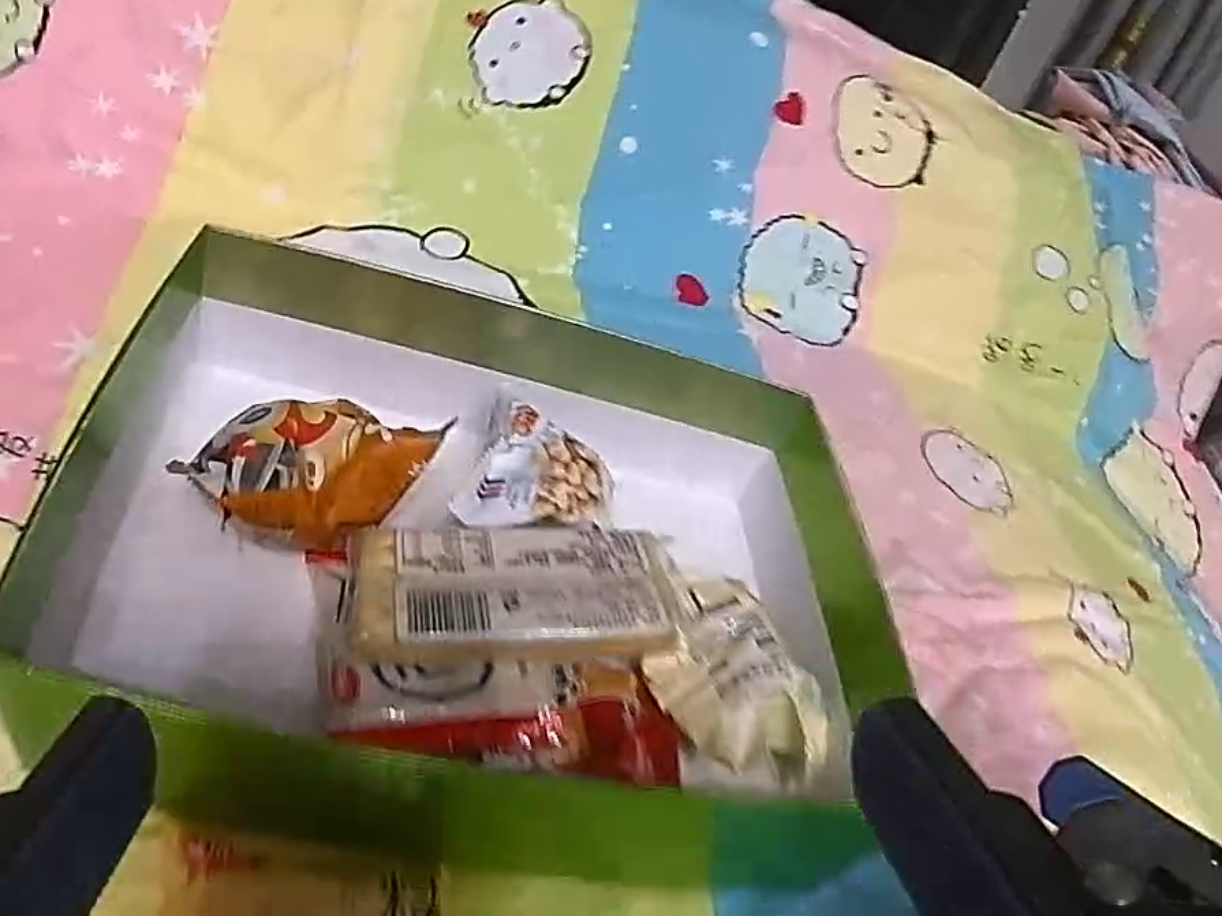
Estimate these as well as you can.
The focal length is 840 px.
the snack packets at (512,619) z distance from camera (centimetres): 25.0
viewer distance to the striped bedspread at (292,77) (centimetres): 42.0
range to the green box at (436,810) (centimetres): 19.6
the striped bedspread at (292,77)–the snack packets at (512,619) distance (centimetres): 33.7
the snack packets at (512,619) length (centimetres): 10.8
